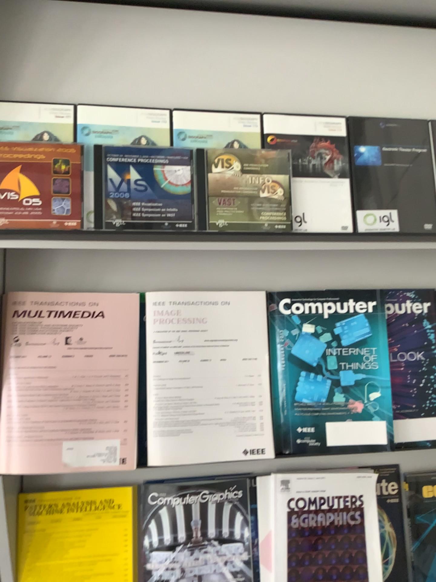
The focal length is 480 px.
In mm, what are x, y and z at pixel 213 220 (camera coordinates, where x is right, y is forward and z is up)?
(-5, 692, 92)

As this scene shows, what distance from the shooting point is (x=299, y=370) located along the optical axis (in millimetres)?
826

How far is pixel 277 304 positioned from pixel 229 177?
0.25 meters

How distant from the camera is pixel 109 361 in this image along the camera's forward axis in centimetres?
78

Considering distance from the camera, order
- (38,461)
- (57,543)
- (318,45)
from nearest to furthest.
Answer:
(38,461) < (318,45) < (57,543)

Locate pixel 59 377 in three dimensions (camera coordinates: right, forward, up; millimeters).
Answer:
(-248, 756, -145)

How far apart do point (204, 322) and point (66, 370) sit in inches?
9.2

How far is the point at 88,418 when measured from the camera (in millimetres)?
755

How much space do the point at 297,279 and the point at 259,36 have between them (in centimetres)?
41

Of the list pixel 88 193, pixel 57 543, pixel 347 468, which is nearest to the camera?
pixel 88 193

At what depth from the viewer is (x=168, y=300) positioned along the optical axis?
31.3 inches

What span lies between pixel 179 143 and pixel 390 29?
422 mm

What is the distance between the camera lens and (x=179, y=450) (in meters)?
0.77

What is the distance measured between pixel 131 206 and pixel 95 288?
202mm

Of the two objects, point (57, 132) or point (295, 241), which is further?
point (295, 241)

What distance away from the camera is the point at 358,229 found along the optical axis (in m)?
0.73

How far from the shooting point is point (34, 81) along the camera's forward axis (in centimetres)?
71

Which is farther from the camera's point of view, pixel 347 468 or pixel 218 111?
pixel 347 468

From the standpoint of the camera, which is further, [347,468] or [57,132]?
[347,468]

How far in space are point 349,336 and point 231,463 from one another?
332mm

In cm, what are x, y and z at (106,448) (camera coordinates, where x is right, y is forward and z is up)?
(-17, 75, -25)

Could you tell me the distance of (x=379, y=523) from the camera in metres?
0.95

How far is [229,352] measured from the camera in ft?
2.64
